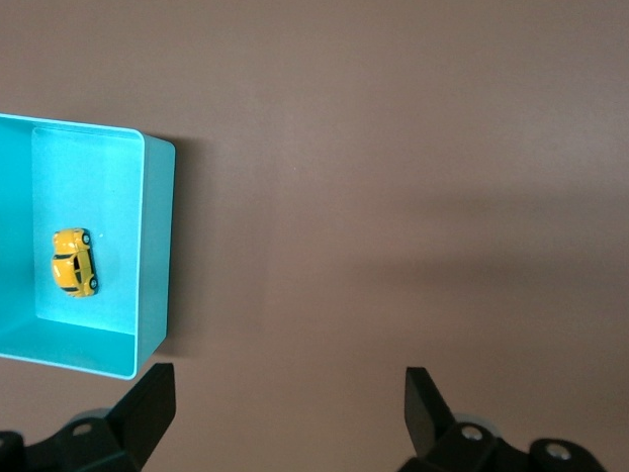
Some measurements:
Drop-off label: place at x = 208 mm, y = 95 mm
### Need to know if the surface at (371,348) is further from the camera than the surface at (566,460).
yes

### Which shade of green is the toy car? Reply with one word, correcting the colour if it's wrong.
Yellow

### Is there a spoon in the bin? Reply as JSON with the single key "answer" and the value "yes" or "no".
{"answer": "no"}

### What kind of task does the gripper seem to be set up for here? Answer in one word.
Pick-and-place

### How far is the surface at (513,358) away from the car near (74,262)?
64.5 centimetres

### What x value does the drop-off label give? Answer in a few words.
208 mm

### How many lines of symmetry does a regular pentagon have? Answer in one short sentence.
A regular pentagon has five lines of symmetry.

